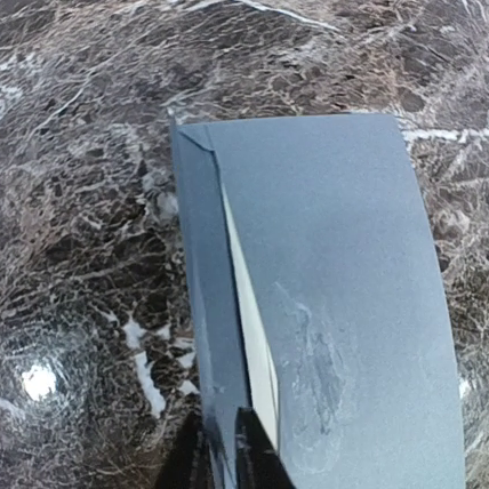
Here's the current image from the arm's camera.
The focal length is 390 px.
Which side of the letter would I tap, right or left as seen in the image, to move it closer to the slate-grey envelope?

left

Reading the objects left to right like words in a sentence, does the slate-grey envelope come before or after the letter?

after

